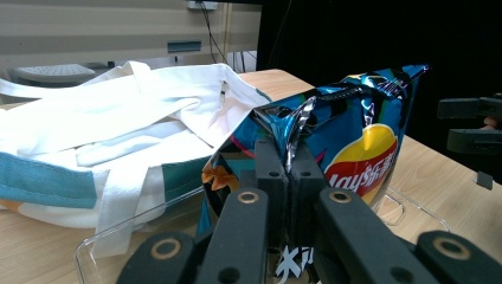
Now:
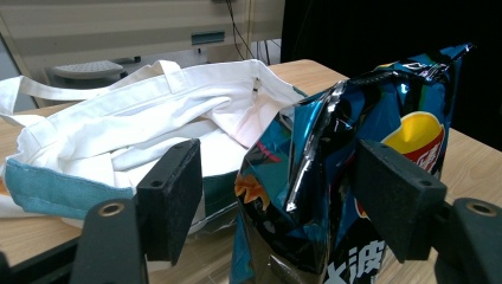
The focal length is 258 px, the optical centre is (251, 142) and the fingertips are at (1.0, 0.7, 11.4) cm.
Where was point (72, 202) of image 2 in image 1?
[30, 186]
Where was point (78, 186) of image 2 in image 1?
[37, 169]
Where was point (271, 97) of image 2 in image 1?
[238, 100]
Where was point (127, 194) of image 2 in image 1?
[86, 177]
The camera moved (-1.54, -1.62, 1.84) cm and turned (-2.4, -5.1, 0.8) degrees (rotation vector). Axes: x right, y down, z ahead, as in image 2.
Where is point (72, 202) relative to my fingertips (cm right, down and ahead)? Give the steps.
Match in image 1: (30, 186)
Lens distortion: small
Without the rotation = (30, 186) rotated by (2.4, 5.1, -0.8) degrees = (69, 175)
Shift in y = 175 − 202 = -27 px
Pixels from centre = 175 − 142 = 33 px
Depth = (focal length × move down − pixels from centre × move ahead) ÷ shift = (258 × (-1.62) − 33 × 1.84) ÷ (-27) = (-417.96 − 60.72) ÷ (-27) = -478.68 ÷ (-27) = 17.7 cm
Right of the camera = (x − centre x) × depth ÷ focal length = (72 − 251) × 17.7 ÷ 258 = -12.3 cm
Down from the camera = (y − centre y) × depth ÷ focal length = (202 − 142) × 17.7 ÷ 258 = 4.1 cm
From the fingertips = (right, down, depth) − fingertips = (-12.3, 4.1, 17.7) − (1.0, 0.7, 11.4) = (-13.3, 3.4, 6.3) cm
Between the fingers? no
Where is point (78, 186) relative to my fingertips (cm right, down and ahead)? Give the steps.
Match in image 1: (37, 169)
Lens distortion: small
Without the rotation = (37, 169) rotated by (2.4, 5.1, -0.8) degrees = (74, 159)
Shift in y = 159 − 186 = -27 px
Pixels from centre = 159 − 142 = 17 px
Depth = (focal length × move down − pixels from centre × move ahead) ÷ shift = (258 × (-1.62) − 17 × 1.84) ÷ (-27) = (-417.96 − 31.28) ÷ (-27) = -449.24 ÷ (-27) = 16.6 cm
Right of the camera = (x − centre x) × depth ÷ focal length = (78 − 251) × 16.6 ÷ 258 = -11.1 cm
Down from the camera = (y − centre y) × depth ÷ focal length = (186 − 142) × 16.6 ÷ 258 = 2.8 cm
From the fingertips = (right, down, depth) − fingertips = (-11.1, 2.8, 16.6) − (1.0, 0.7, 11.4) = (-12.1, 2.1, 5.2) cm
Between the fingers? no
